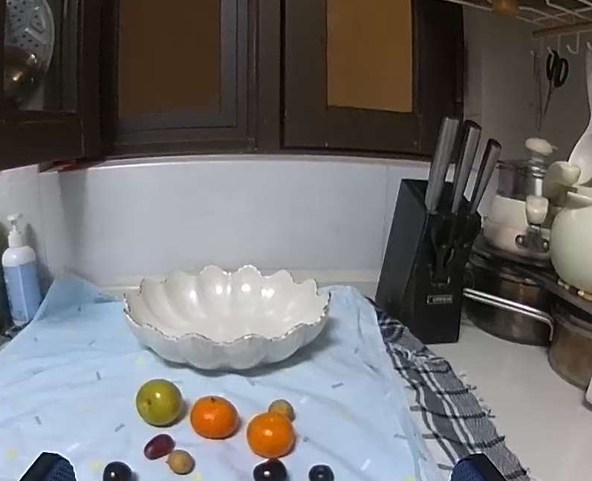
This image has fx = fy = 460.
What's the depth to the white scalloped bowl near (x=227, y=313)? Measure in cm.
69
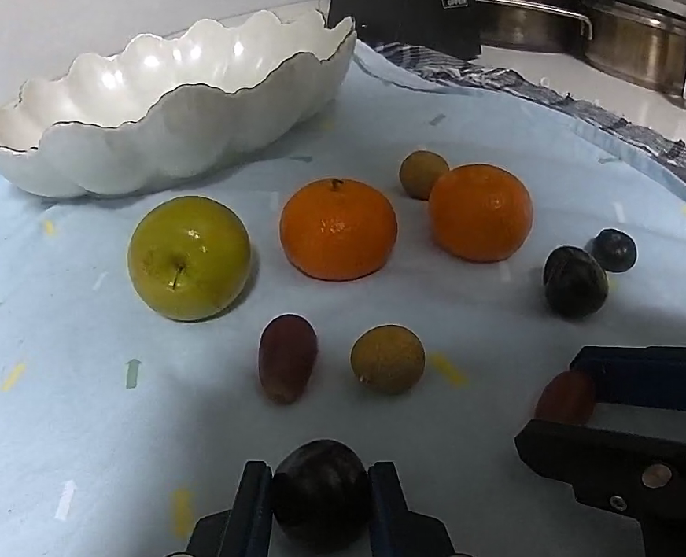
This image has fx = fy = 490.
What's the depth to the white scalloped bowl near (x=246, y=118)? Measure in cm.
24
